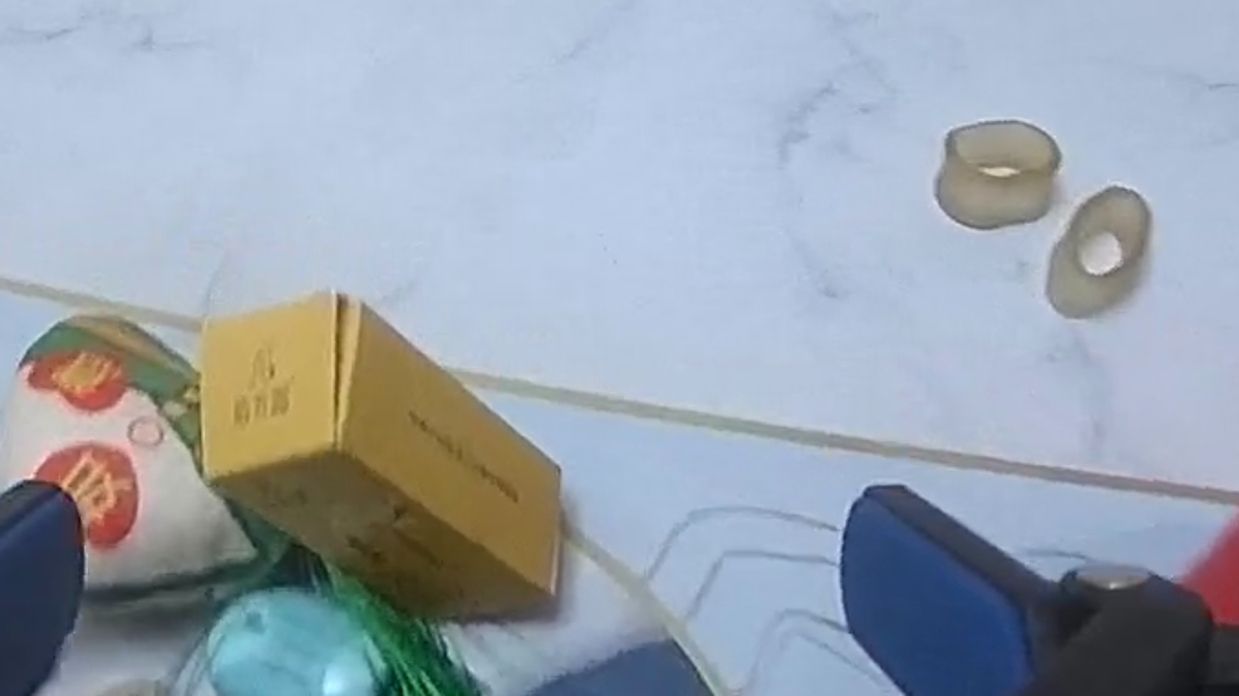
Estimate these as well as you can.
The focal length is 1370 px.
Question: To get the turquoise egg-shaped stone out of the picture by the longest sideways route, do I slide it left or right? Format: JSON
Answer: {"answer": "right"}

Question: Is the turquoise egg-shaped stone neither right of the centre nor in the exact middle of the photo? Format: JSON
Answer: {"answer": "yes"}

